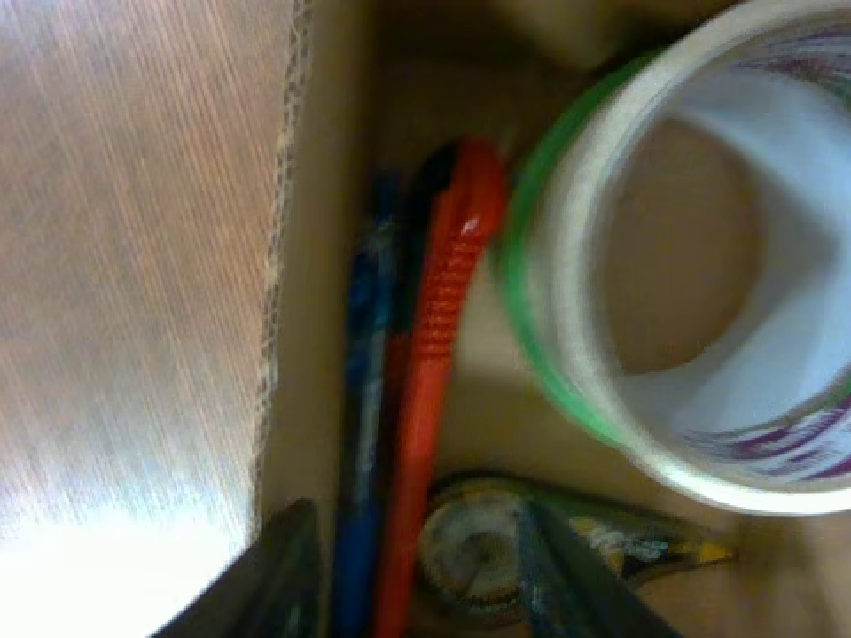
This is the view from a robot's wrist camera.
### Please check if the fingers are aligned to the blue pen within 4 cm.
yep

### If the hand keeps moving straight where it points, how far until the fingertips are level with the blue pen? (in cm) Number only.
6.5

